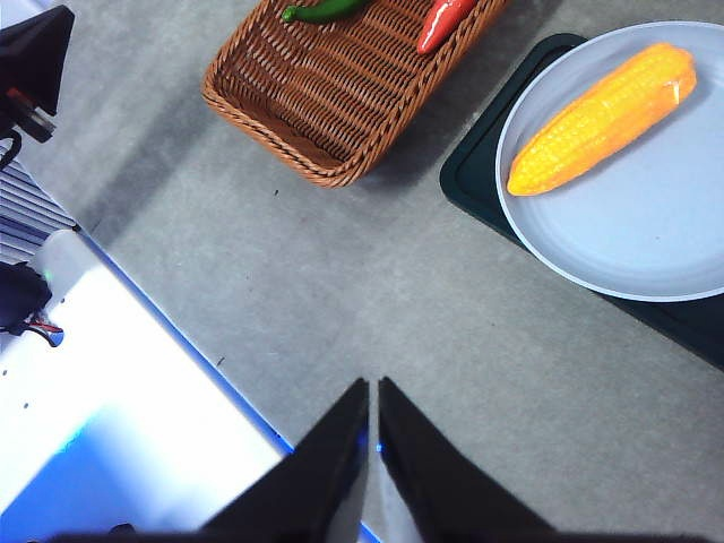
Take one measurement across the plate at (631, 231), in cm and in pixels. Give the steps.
Physical size ≈ 18.5 cm
Edges: (609, 33), (609, 294)
Size in pixels = 294 − 33 = 261 px
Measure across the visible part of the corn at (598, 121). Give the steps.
Physical size ≈ 4.3 cm
Edges: (580, 97), (619, 149)
Size in pixels = √((619 − 580)² + (149 − 97)²) = 65 px
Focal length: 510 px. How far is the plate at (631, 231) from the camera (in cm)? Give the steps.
Depth = focal length × physical size / size in pixels = 510 × 18.5 / 261 = 36.1 cm
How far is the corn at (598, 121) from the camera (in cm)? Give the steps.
Depth = focal length × physical size / size in pixels = 510 × 4.3 / 65 = 33.7 cm
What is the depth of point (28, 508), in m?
0.45
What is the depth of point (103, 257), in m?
0.51
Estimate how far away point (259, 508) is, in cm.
7.0
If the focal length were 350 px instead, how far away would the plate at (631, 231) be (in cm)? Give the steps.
Depth = focal length × physical size / size in pixels = 350 × 18.5 / 261 = 24.8 cm
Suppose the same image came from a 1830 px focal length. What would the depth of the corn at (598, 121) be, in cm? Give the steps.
Depth = focal length × physical size / size in pixels = 1830 × 4.3 / 65 = 121.1 cm
